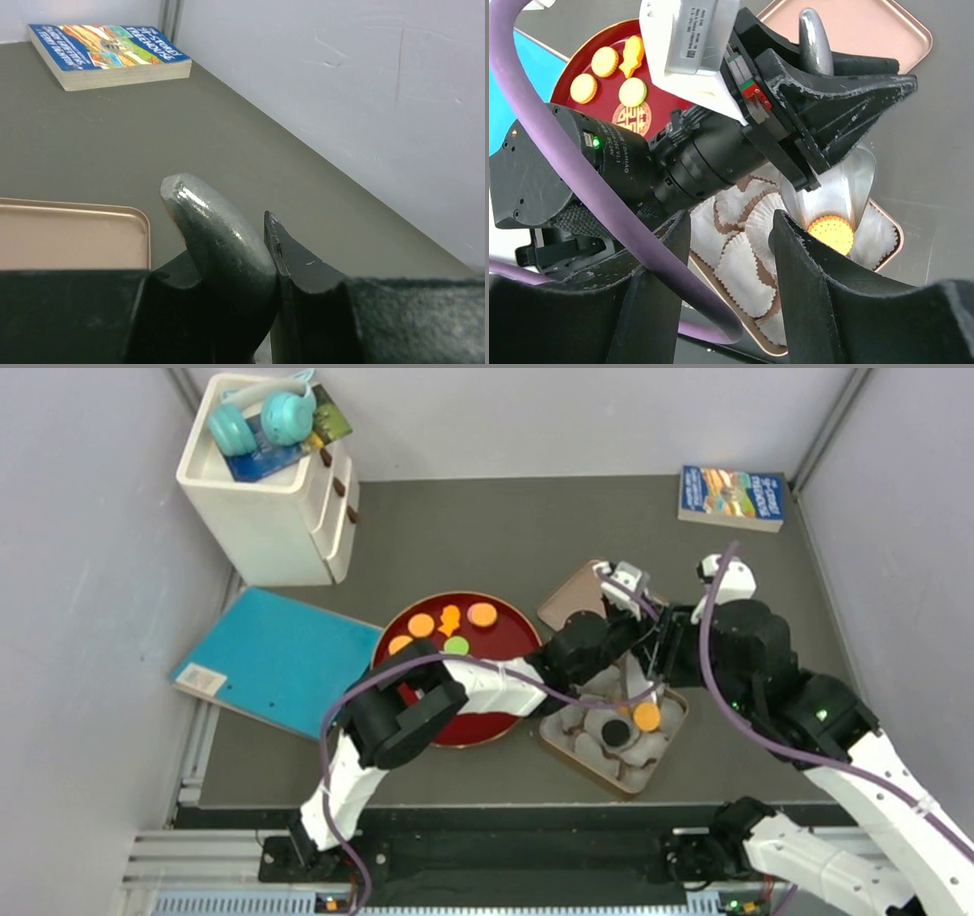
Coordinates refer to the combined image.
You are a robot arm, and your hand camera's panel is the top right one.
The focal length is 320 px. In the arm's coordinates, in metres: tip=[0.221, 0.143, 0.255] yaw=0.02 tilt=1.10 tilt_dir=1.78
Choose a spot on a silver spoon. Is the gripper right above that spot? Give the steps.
Silver spoon: pixel (815, 37)
Going straight down, the gripper lands at: (731, 216)
Error right in the image ≈ 0.042 m
Error up in the image ≈ 0.096 m
Image right, in the arm's axes = (cos(yaw), sin(yaw)) = (cos(0.02), sin(0.02)) = (1.000, 0.020)
Image up, in the arm's axes = (-sin(yaw), cos(yaw)) = (-0.020, 1.000)
Move = error right × image right + error up × image up = 0.042 × (1.000, 0.020) + 0.096 × (-0.020, 1.000) = (0.040, 0.097) m
Goal = tip + move = (0.221, 0.143) + (0.040, 0.097) = (0.261, 0.240) m
Length of the move = √(0.040² + 0.097²) = 0.105 m
Lined up (within 0.02 m)? 0.105 ≥ 0.02, so no
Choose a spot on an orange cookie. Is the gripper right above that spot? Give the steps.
Orange cookie: pixel (831, 232)
Going straight down, the gripper lands at: (731, 216)
Error right in the image ≈ 0.037 m
Error up in the image ≈ -0.006 m
Image right, in the arm's axes = (cos(yaw), sin(yaw)) = (cos(0.02), sin(0.02)) = (1.000, 0.020)
Image up, in the arm's axes = (-sin(yaw), cos(yaw)) = (-0.020, 1.000)
Move = error right × image right + error up × image up = 0.037 × (1.000, 0.020) + (-0.006) × (-0.020, 1.000) = (0.037, -0.005) m
Goal = tip + move = (0.221, 0.143) + (0.037, -0.005) = (0.258, 0.138) m
Length of the move = √(0.037² + (-0.005)²) = 0.037 m
Lined up (within 0.02 m)? 0.037 ≥ 0.02, so no
